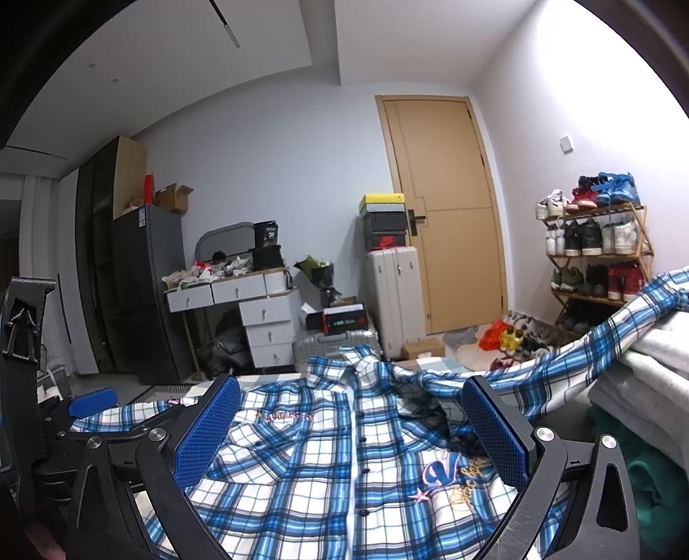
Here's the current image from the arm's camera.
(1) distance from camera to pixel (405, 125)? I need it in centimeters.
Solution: 174.9
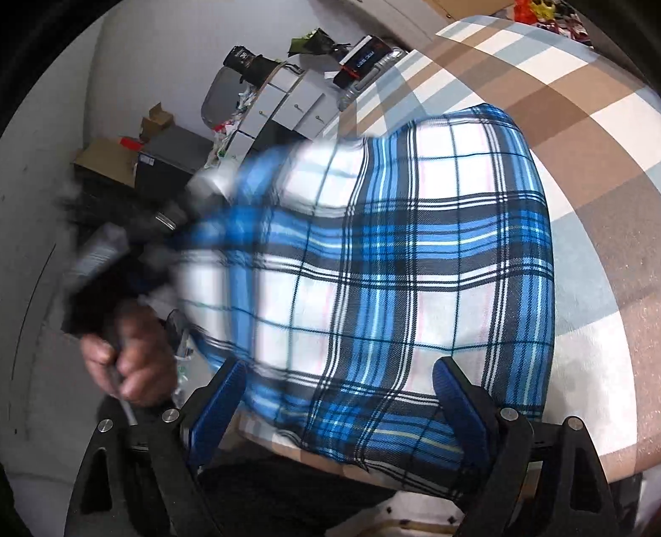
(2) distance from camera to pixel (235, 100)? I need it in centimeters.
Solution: 168.1
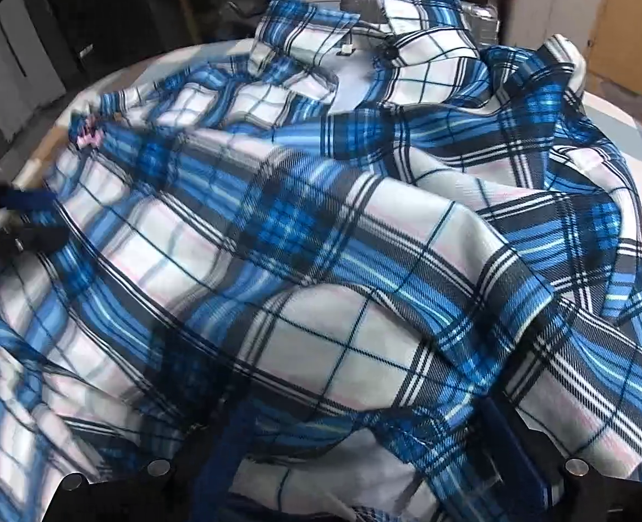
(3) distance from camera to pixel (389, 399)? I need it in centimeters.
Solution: 9.3
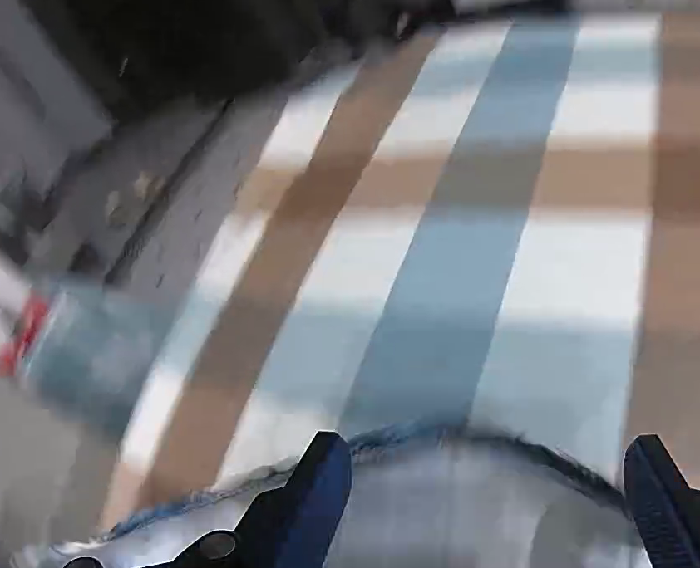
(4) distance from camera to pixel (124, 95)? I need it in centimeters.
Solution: 234.1
